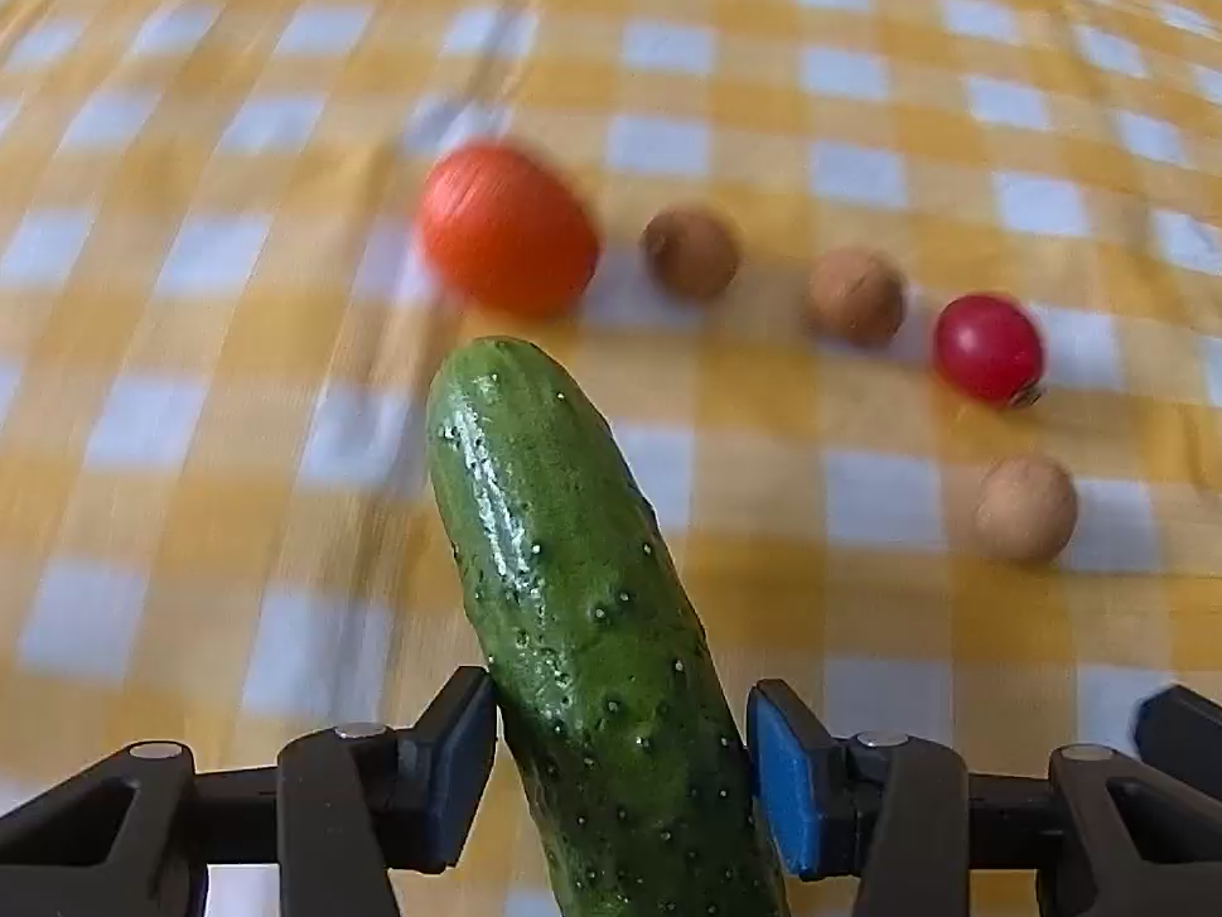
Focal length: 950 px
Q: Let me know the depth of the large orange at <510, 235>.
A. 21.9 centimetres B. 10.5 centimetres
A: A.
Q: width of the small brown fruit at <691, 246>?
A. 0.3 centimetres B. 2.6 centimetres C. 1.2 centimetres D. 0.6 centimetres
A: B.
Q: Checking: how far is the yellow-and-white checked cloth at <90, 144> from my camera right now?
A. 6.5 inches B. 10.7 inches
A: B.
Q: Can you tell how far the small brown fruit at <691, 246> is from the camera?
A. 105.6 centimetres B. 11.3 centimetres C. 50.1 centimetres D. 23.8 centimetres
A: D.
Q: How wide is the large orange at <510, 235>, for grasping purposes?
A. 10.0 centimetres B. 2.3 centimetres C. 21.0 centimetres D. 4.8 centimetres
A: D.
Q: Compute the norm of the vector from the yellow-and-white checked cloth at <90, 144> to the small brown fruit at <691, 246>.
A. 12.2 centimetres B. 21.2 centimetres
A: B.
